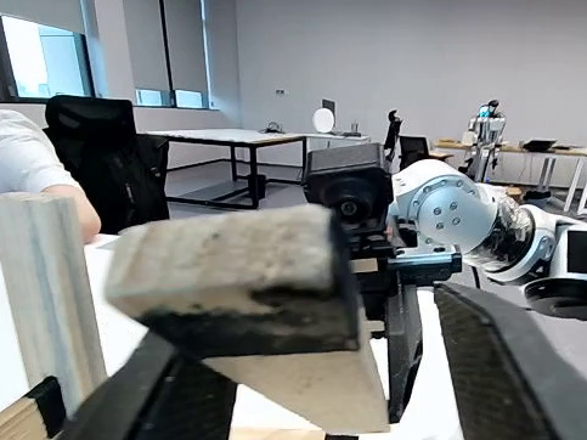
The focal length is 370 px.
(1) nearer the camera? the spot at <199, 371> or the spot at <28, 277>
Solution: It's the spot at <199, 371>.
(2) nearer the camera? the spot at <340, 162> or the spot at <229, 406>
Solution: It's the spot at <229, 406>.
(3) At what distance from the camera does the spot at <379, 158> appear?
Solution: Close to 20.1 cm.
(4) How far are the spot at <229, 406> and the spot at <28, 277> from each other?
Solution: It comes to 17.4 cm.
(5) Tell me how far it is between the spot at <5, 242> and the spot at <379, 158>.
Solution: About 19.5 cm apart.
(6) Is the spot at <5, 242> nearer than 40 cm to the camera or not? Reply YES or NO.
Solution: YES
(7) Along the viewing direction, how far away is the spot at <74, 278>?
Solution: About 21.0 cm.
